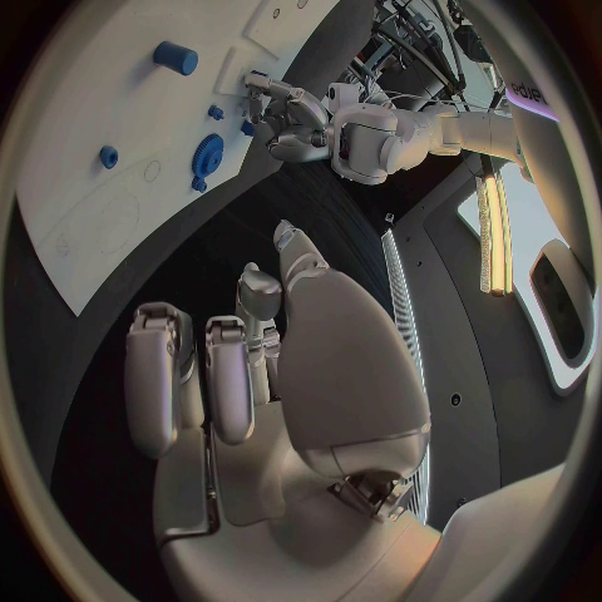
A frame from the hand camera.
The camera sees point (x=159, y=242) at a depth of 247 millimetres.
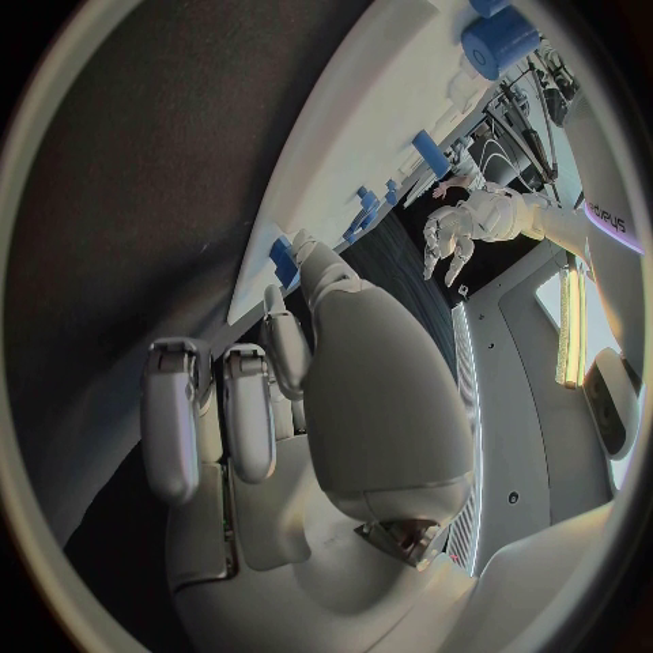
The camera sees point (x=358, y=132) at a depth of 64 millimetres.
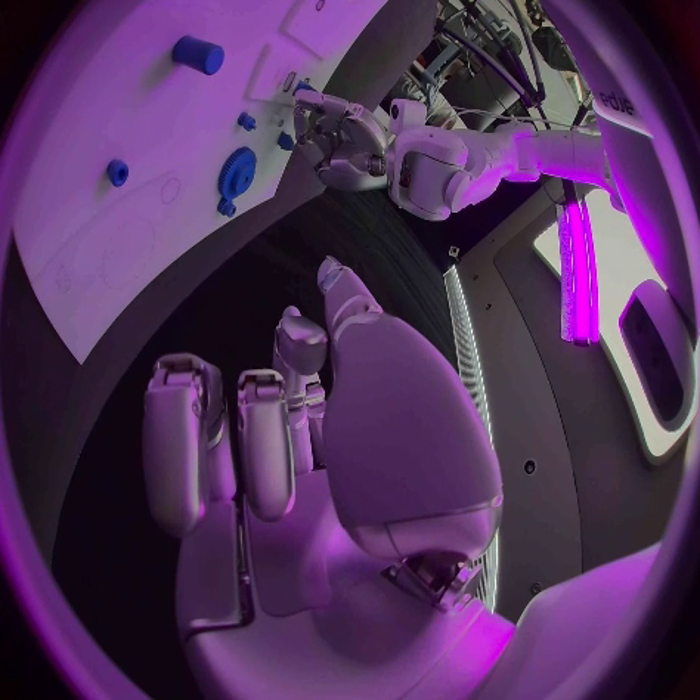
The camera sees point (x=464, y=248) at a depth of 2424 millimetres.
